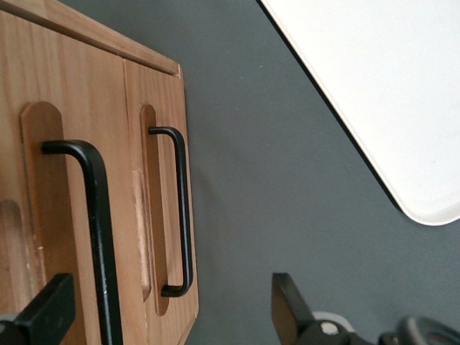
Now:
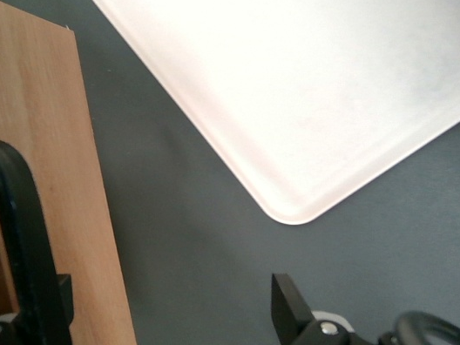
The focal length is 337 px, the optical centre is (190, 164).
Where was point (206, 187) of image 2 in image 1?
[344, 183]
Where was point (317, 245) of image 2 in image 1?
[447, 246]
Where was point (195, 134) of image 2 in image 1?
[341, 134]
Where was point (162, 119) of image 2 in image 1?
[309, 117]
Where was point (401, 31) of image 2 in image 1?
out of view
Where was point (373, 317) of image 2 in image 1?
out of view
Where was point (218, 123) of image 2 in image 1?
[366, 125]
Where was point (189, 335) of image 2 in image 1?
hidden
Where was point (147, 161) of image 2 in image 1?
[287, 154]
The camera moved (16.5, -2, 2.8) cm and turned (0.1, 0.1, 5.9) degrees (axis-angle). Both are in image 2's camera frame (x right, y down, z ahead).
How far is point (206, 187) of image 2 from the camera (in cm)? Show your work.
Same point in image 1: (344, 183)
Lens distortion: small
Corrected for the turn = (344, 183) rotated by (-0.1, -0.1, -5.9) degrees = (344, 168)
Shift in x = 344 - 206 = 138 px
Pixels from centre = 344 - 190 = 154 px
Depth = (focal length × move right - pixels from centre × move ahead) / shift = (337 × 16.5 - 154 × 2.8) / 138 = (5560.5 - 431.2) / 138 = 5129.3 / 138 = 37.2 cm
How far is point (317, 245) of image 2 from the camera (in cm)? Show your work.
Same point in image 1: (447, 246)
Lens distortion: small
Corrected for the turn = (447, 246) rotated by (-0.1, -0.1, -5.9) degrees = (453, 220)
Shift in x = 453 - 317 = 136 px
Pixels from centre = 453 - 190 = 263 px
Depth = (focal length × move right - pixels from centre × move ahead) / shift = (337 × 16.5 - 263 × 2.8) / 136 = (5560.5 - 736.4) / 136 = 4824.1 / 136 = 35.5 cm
